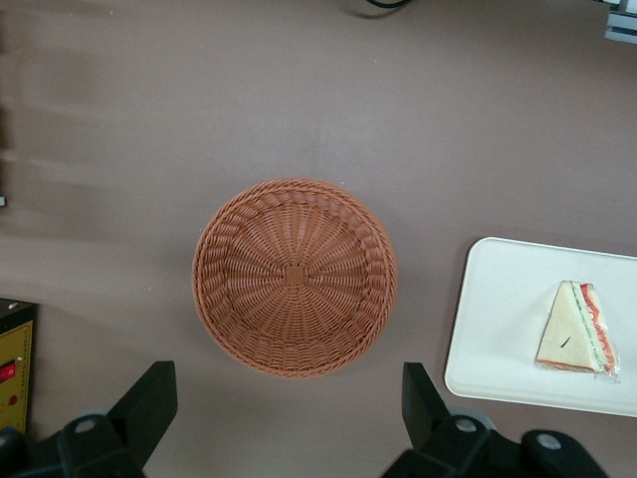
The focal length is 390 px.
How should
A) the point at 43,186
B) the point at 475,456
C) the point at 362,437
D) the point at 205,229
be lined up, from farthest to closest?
the point at 362,437 > the point at 43,186 > the point at 205,229 > the point at 475,456

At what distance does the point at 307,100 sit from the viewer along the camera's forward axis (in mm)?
571

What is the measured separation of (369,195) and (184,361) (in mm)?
397

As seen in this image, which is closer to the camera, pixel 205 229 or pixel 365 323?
pixel 205 229

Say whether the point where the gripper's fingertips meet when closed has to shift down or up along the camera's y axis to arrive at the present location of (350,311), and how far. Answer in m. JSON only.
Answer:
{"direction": "down", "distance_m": 0.051}

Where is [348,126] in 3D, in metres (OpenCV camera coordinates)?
(0.041, -0.175, 0.577)

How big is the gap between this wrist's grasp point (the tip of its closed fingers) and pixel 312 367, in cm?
43.4

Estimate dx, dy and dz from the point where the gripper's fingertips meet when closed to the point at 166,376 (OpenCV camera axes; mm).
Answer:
(-44, -4, -23)

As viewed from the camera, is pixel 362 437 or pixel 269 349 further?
pixel 362 437

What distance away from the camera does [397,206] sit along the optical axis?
59.5cm

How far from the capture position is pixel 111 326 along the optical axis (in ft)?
2.001

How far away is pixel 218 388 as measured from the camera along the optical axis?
628mm

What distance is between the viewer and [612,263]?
613mm

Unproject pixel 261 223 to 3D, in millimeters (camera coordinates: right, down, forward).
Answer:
(-90, -31, 580)

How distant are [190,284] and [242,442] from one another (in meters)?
0.281

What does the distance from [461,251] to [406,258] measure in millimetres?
87

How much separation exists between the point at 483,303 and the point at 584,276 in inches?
6.64

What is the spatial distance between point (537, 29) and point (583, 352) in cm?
47.3

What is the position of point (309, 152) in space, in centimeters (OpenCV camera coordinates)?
(-1.8, -13.7, 58.1)

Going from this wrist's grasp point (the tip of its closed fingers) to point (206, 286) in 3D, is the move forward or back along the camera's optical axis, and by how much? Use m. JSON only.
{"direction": "forward", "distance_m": 0.397}

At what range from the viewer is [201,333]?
0.615 meters

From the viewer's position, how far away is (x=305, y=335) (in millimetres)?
605

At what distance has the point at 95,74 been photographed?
56.0cm

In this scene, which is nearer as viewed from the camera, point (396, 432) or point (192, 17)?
point (192, 17)

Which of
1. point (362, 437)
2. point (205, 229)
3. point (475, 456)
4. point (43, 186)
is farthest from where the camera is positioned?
point (362, 437)

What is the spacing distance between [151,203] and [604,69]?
27.99 inches

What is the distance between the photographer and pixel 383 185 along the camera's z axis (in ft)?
1.935
